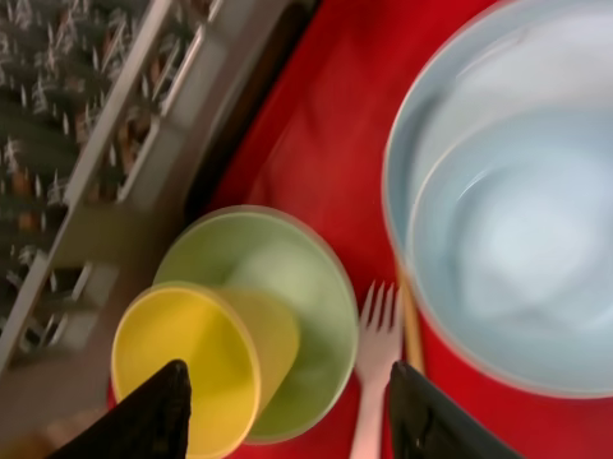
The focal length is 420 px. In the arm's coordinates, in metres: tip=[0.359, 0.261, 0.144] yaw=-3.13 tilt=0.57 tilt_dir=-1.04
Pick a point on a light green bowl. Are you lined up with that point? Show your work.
Light green bowl: at (248, 247)
Spot straight below the gripper: (369, 304)
Offset right in the image ≈ -0.070 m
Offset up in the image ≈ 0.032 m
Image right, in the arm's axes = (cos(yaw), sin(yaw)) = (cos(-3.13), sin(-3.13)) = (-1.000, -0.012)
Image up, in the arm's axes = (-sin(yaw), cos(yaw)) = (0.012, -1.000)
Move = offset right × image right + offset up × image up = -0.070 × (-1.000, -0.012) + 0.032 × (0.012, -1.000) = (0.070, -0.031) m
New position = tip + move = (0.359, 0.261) + (0.070, -0.031) = (0.429, 0.230) m
Length of the move = √(0.070² + (-0.031)²) = 0.077 m
Lined up (within 0.02 m)? 0.077 ≥ 0.02, so no
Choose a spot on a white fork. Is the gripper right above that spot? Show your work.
White fork: at (382, 332)
Spot straight below the gripper: (369, 304)
Offset right in the image ≈ 0.008 m
Offset up in the image ≈ -0.015 m
Image right, in the arm's axes = (cos(yaw), sin(yaw)) = (cos(-3.13), sin(-3.13)) = (-1.000, -0.012)
Image up, in the arm's axes = (-sin(yaw), cos(yaw)) = (0.012, -1.000)
Move = offset right × image right + offset up × image up = 0.008 × (-1.000, -0.012) + (-0.015) × (0.012, -1.000) = (-0.008, 0.015) m
New position = tip + move = (0.359, 0.261) + (-0.008, 0.015) = (0.351, 0.276) m
Length of the move = √((-0.008)² + 0.015²) = 0.017 m
Lined up (within 0.02 m)? 0.017 < 0.02, so yes
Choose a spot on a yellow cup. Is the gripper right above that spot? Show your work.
Yellow cup: at (250, 333)
Spot straight below the gripper: (369, 304)
Offset right in the image ≈ -0.038 m
Offset up in the image ≈ -0.004 m
Image right, in the arm's axes = (cos(yaw), sin(yaw)) = (cos(-3.13), sin(-3.13)) = (-1.000, -0.012)
Image up, in the arm's axes = (-sin(yaw), cos(yaw)) = (0.012, -1.000)
Move = offset right × image right + offset up × image up = -0.038 × (-1.000, -0.012) + (-0.004) × (0.012, -1.000) = (0.038, 0.004) m
New position = tip + move = (0.359, 0.261) + (0.038, 0.004) = (0.397, 0.265) m
Length of the move = √(0.038² + 0.004²) = 0.038 m
Lined up (within 0.02 m)? 0.038 ≥ 0.02, so no
